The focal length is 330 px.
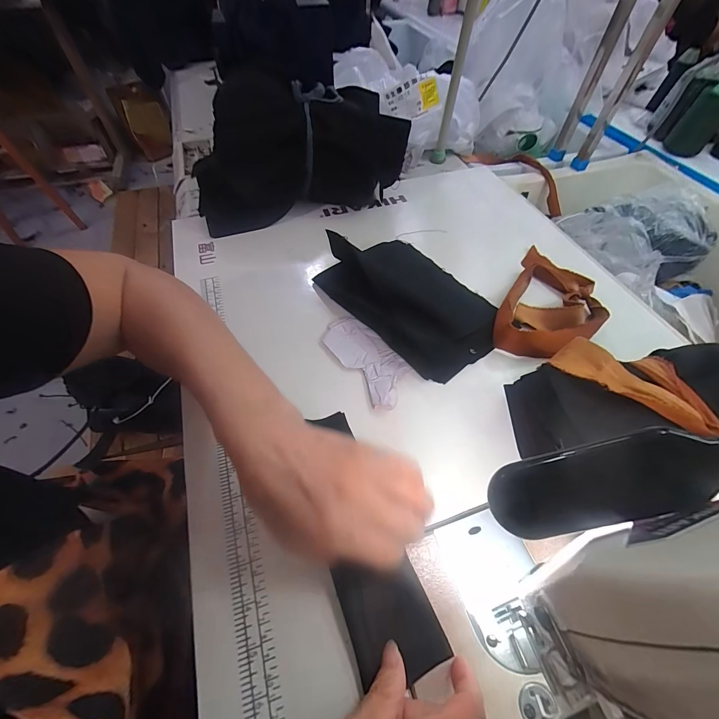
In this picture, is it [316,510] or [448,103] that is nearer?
[316,510]

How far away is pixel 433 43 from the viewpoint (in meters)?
1.078

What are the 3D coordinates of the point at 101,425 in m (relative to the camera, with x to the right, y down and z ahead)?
(-0.422, 0.108, 0.542)

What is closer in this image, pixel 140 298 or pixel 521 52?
pixel 140 298

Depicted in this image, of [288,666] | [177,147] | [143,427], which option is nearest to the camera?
[288,666]

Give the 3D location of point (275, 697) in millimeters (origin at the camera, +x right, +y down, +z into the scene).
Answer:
(-55, 221, 217)

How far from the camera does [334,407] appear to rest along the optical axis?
12.83 inches

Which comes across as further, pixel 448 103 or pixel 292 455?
pixel 448 103

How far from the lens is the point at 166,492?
0.393 m

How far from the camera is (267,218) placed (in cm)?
48.7

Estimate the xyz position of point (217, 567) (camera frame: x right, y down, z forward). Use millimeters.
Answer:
(-110, 161, 256)

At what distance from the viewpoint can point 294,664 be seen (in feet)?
0.749

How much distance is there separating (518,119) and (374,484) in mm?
877

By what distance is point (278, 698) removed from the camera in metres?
0.217

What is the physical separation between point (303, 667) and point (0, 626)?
0.567 ft

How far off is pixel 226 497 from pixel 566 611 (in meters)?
0.250

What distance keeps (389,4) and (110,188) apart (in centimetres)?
169.7

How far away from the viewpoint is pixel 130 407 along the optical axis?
541mm

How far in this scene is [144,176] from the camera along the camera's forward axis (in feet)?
6.485

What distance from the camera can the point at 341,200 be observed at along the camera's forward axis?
0.514 metres

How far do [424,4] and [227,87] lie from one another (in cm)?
168.0

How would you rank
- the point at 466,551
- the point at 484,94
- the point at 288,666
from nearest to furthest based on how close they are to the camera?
the point at 288,666
the point at 466,551
the point at 484,94

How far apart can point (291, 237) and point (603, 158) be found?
0.679 meters
